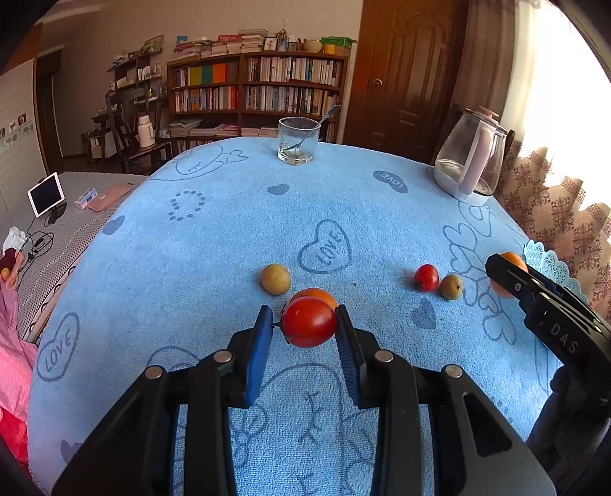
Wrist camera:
What's the distance to the brownish fruit @ x=451, y=286 from the camera position? (Unit: inches)
Answer: 8.3
Find out if the small yellowish fruit @ x=275, y=279 is farther than 4 inches from the camera
Answer: Yes
Which sits closer to the camera, the spoon @ x=298, y=145 or the red tomato @ x=308, y=321, in this frame?
Answer: red tomato
Order point x=249, y=98 and point x=400, y=265 by distance to the camera: which is closest?
Answer: point x=400, y=265
Point x=275, y=174 vs point x=151, y=358: how much deeper into the scene is the first? (Unit: inches)
Answer: 8.8
closer one? point x=345, y=133 / point x=327, y=317
Answer: point x=327, y=317
